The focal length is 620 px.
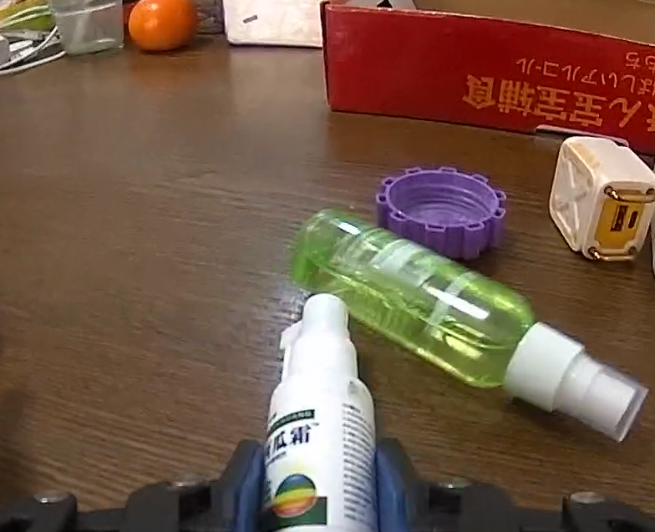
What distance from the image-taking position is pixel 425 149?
1.140ft

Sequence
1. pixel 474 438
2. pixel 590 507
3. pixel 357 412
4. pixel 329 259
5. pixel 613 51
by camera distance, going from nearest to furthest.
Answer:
1. pixel 590 507
2. pixel 357 412
3. pixel 474 438
4. pixel 329 259
5. pixel 613 51

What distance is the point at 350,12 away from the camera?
13.81 inches

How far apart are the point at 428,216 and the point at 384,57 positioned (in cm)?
14.8

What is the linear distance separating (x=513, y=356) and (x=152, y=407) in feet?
0.38

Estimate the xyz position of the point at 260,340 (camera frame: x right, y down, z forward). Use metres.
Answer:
(-0.024, 0.026, 0.220)

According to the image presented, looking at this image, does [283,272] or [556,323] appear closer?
[556,323]

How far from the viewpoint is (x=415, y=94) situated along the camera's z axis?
1.223ft

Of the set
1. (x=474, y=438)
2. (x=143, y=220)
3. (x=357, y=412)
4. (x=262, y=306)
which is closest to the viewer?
(x=357, y=412)

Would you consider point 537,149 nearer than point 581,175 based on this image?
No

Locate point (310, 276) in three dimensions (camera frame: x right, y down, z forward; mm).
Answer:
(-6, 4, 219)

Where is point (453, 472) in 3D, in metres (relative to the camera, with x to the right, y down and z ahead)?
(0.036, 0.059, 0.170)

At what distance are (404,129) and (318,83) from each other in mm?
105

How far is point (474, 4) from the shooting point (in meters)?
0.53

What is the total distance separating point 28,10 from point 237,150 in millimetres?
476

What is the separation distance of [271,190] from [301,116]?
3.98 inches

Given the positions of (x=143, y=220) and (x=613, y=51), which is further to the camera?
(x=613, y=51)

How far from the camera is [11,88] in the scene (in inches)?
19.95

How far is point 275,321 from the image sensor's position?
22.8 centimetres

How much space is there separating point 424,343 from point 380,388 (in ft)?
0.07

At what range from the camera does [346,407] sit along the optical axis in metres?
0.14

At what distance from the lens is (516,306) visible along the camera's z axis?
181 millimetres

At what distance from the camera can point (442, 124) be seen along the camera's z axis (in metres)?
0.38
